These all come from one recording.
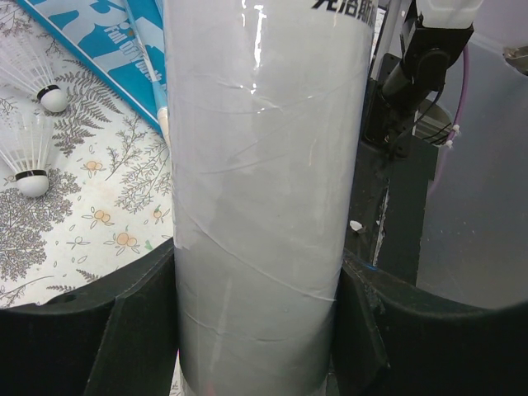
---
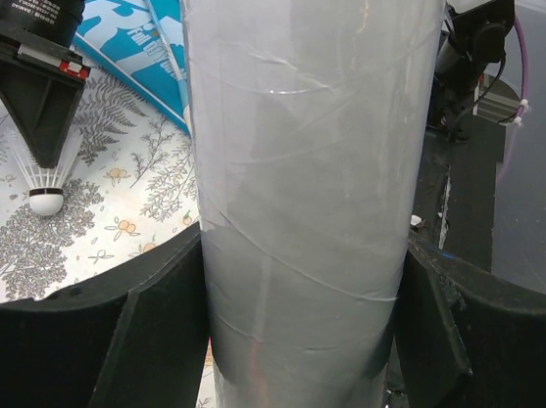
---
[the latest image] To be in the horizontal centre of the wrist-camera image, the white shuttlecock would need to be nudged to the right.
